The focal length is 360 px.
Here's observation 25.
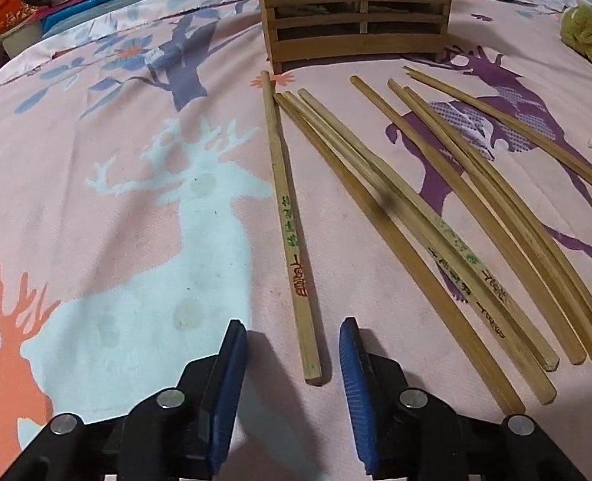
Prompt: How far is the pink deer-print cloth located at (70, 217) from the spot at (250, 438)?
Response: 146 mm

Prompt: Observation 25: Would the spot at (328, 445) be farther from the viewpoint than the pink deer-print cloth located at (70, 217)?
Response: No

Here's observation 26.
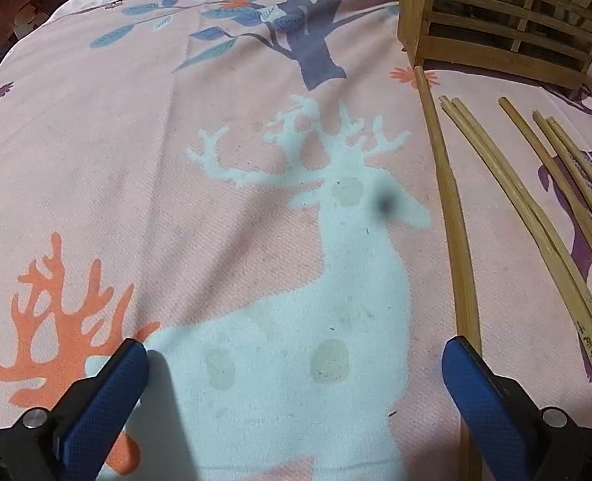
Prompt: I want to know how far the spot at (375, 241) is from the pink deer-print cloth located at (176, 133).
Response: 110 mm

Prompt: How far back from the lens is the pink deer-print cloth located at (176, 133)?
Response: 169 mm

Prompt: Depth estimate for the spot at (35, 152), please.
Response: 170 mm

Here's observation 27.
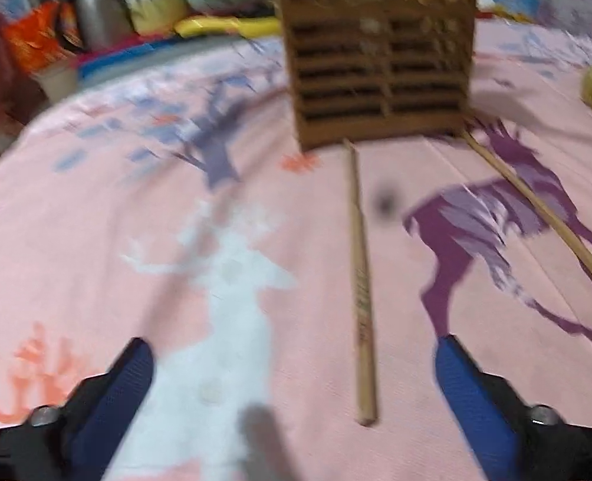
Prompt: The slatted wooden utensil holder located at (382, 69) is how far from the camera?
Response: 237 mm

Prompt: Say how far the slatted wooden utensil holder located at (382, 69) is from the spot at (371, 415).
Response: 223 mm

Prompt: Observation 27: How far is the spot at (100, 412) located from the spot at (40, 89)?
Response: 2333 mm

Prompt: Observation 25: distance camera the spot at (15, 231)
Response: 166 mm

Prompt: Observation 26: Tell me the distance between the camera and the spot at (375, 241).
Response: 135 mm

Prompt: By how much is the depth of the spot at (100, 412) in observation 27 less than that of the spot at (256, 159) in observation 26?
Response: 86 mm

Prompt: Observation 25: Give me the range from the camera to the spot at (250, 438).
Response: 107 mm

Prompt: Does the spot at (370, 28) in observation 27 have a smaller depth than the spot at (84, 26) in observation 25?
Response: Yes

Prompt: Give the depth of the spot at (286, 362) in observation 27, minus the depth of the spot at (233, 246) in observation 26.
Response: 23 mm

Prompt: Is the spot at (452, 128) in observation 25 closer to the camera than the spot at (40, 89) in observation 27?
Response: Yes

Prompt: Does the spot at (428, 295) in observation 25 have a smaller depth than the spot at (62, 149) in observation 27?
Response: Yes

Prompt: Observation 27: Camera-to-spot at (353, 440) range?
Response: 129 mm

